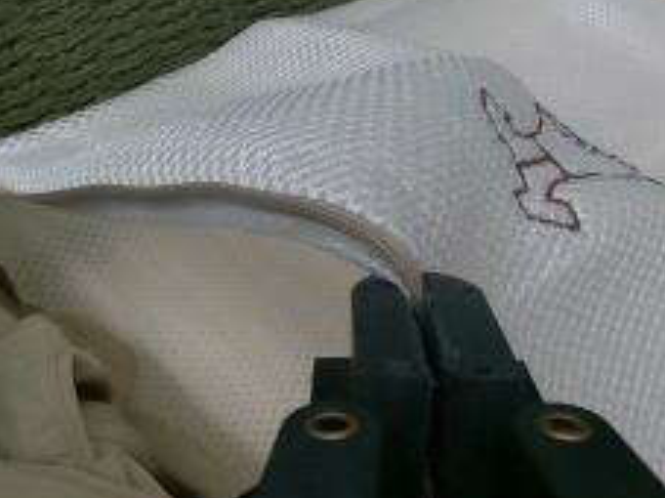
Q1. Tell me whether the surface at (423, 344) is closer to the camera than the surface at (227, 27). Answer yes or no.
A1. yes

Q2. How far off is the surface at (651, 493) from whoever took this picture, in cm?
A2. about 5.8 centimeters

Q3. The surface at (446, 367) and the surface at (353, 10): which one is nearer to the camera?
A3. the surface at (446, 367)

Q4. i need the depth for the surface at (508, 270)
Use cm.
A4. about 20.1 centimeters

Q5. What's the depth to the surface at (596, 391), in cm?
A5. about 20.2 centimeters

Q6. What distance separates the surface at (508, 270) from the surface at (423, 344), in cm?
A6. about 12.3 centimeters

